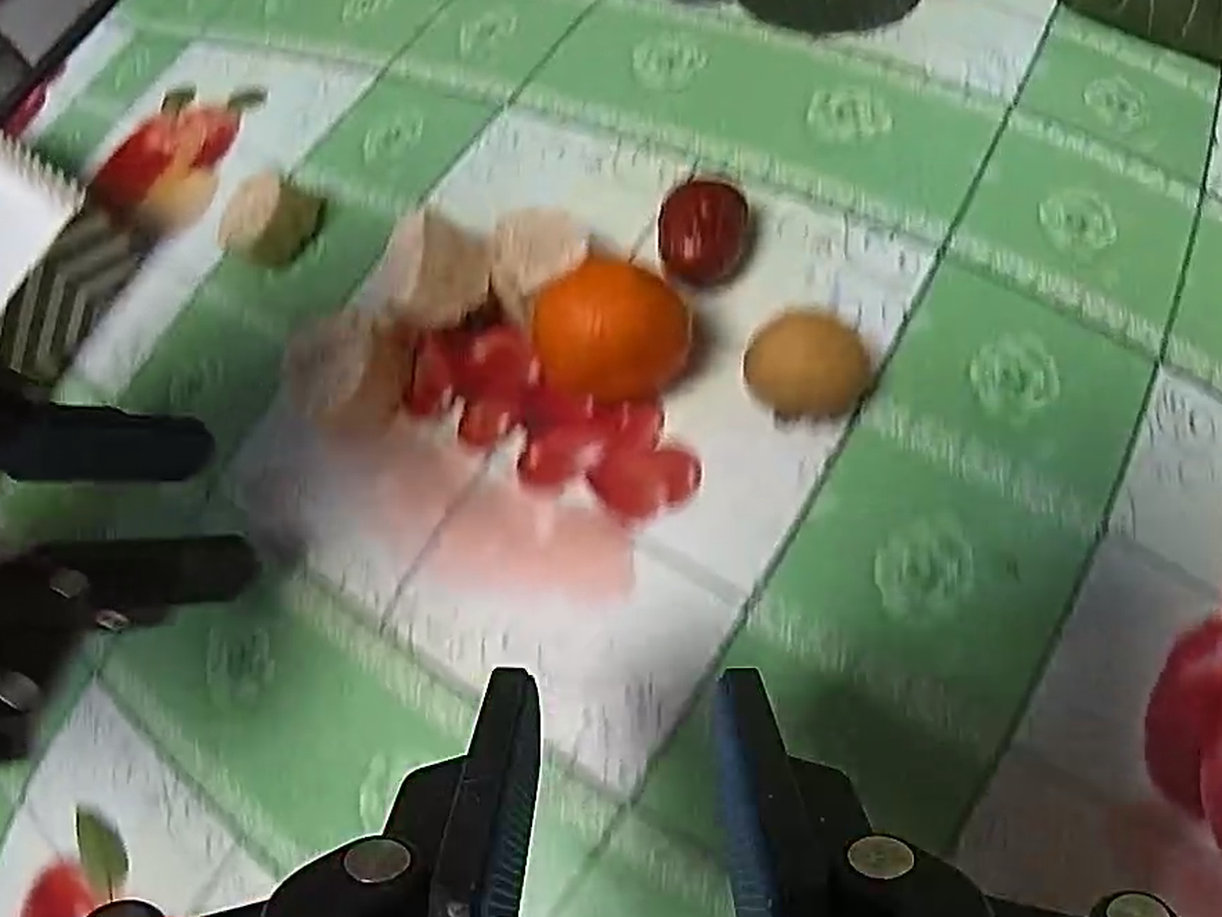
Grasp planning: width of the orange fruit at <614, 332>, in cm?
The orange fruit at <614, 332>: about 3.3 cm.
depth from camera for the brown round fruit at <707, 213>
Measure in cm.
Approximately 18.8 cm.
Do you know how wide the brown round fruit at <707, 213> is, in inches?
Around 0.8 in across.
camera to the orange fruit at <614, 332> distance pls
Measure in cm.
Close to 16.8 cm.
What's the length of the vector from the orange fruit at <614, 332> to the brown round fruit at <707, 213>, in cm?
Close to 4.3 cm.
